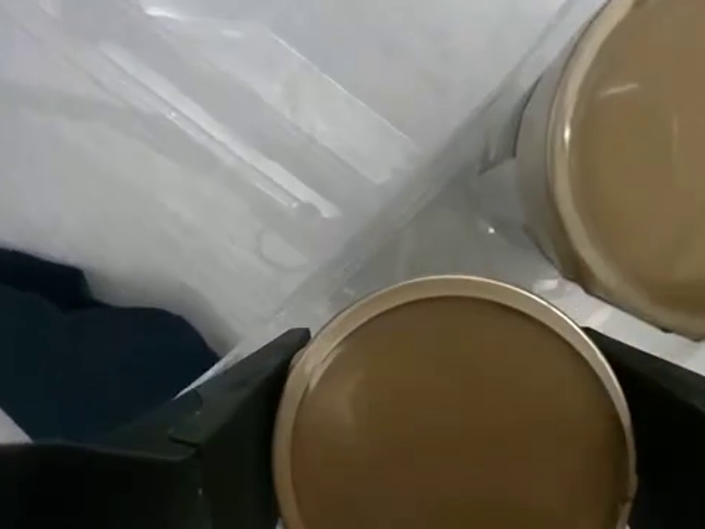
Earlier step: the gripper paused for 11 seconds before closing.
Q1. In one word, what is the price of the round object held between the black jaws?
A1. Unknown

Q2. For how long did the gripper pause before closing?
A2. The gripper paused for 11 seconds before closing.

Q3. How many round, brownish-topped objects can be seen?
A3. There are two round, brownish-topped objects in view.

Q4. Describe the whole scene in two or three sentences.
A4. A round object with a shiny tan-brown top and a paler rim sits between black gripper jaws at the bottom of the view. A similar one is partly visible at the upper right. Clear, glossy plastic-like material lies over a pale background, and there is a dark blue patch on the left.

Q5. Can you tell if the tan-topped jar at pixel (457,404) is more than 100 millimetres away from the camera?
A5. no

Q6. Find which of the spot at (398,87) and the spot at (573,341) lies farther from the camera.
A6. the spot at (398,87)

